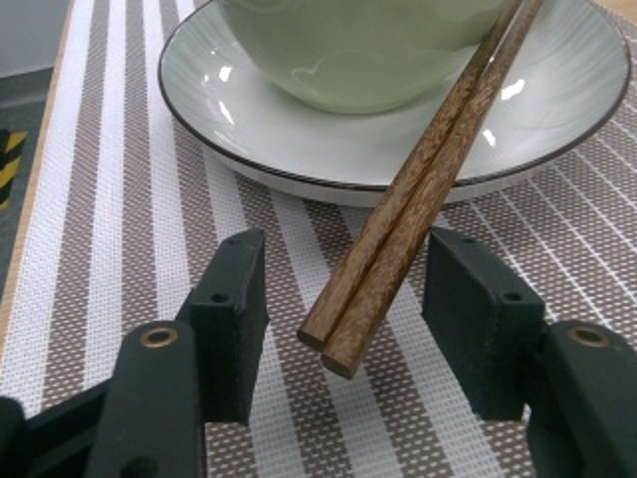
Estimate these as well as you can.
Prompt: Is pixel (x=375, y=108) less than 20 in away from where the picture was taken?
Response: yep

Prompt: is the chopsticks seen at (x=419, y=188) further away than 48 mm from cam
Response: yep

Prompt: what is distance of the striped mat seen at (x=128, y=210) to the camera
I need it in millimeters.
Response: 165 mm

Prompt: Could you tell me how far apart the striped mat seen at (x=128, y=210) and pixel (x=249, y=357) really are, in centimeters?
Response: 11.1 cm

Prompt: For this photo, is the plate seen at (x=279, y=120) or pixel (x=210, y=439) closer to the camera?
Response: pixel (x=210, y=439)

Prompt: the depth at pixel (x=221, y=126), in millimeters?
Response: 176 mm

